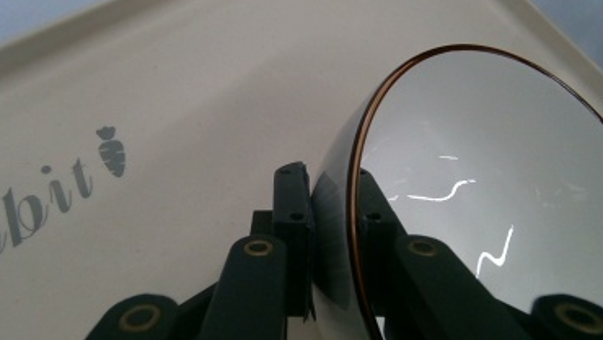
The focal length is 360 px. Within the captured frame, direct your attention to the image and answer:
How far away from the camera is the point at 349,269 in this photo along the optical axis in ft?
0.23

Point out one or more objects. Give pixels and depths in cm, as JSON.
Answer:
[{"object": "tray", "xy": [183, 100], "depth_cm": 14.2}]

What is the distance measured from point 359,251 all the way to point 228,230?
0.237 feet

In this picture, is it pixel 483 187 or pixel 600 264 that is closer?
pixel 600 264

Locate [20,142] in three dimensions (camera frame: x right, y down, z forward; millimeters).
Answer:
(-97, -10, 116)

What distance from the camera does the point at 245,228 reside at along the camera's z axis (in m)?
0.13

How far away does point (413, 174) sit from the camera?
0.447 feet

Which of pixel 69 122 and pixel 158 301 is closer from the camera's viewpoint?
pixel 158 301

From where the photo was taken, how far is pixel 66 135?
0.400ft

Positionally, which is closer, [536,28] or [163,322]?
[163,322]

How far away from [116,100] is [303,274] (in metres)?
0.10

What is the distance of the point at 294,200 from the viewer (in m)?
0.08

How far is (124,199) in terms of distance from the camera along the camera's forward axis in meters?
0.12

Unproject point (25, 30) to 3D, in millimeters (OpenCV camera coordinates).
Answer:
(-108, -55, 132)

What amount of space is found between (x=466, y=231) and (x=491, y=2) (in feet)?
0.59

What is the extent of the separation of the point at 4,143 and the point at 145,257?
62 mm

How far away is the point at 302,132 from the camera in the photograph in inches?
6.14

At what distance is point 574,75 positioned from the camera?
237 millimetres
